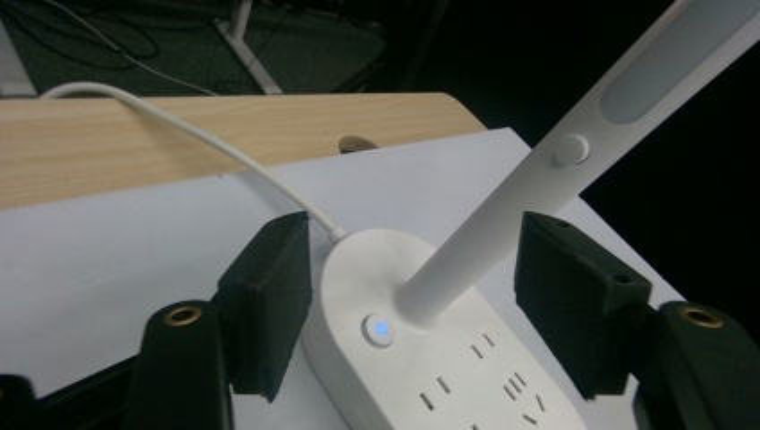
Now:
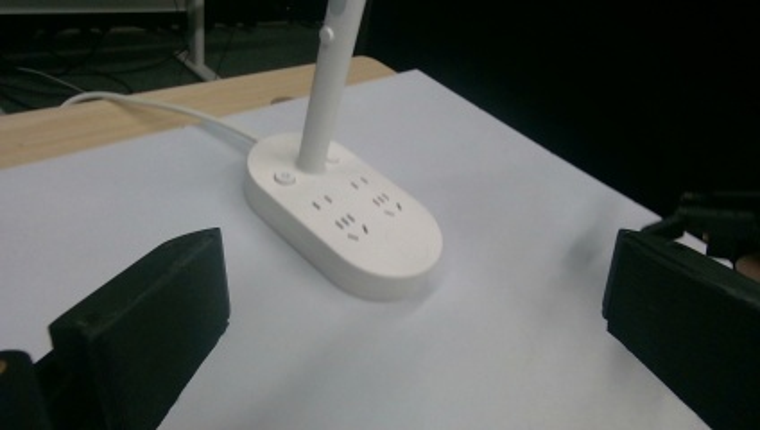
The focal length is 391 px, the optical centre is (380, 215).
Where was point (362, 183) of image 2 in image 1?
[489, 349]
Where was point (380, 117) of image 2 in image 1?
[478, 196]
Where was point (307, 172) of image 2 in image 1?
[412, 324]
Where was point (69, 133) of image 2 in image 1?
[41, 150]
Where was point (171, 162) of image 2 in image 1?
[191, 244]
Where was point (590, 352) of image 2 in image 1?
out of view
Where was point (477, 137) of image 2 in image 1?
hidden
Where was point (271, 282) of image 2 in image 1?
out of view
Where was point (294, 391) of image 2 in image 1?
out of view
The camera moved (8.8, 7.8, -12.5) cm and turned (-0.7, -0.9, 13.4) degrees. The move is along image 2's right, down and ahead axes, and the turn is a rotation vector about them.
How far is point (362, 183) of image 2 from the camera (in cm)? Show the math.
Match in image 1: (489, 349)
Lens distortion: small
Corrected for the turn = (489, 349) rotated by (0.7, 0.9, -13.4) degrees = (523, 315)
Disparity in x = 523 − 362 = 161 px
Pixels from centre = 523 − 380 = 143 px
Depth = (focal length × move right − pixels from centre × move ahead) / disparity = (391 × 8.8 − 143 × (-12.5)) / 161 = (3440.8 − (-1787.5)) / 161 = 5228.3 / 161 = 32.5 cm
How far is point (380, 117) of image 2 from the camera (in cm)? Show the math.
Match in image 1: (478, 196)
Lens distortion: small
Corrected for the turn = (478, 196) rotated by (0.7, 0.9, -13.4) degrees = (477, 168)
Disparity in x = 477 − 380 = 97 px
Pixels from centre = 477 − 380 = 97 px
Depth = (focal length × move right − pixels from centre × move ahead) / disparity = (391 × 8.8 − 97 × (-12.5)) / 97 = (3440.8 − (-1212.5)) / 97 = 4653.3 / 97 = 48.0 cm
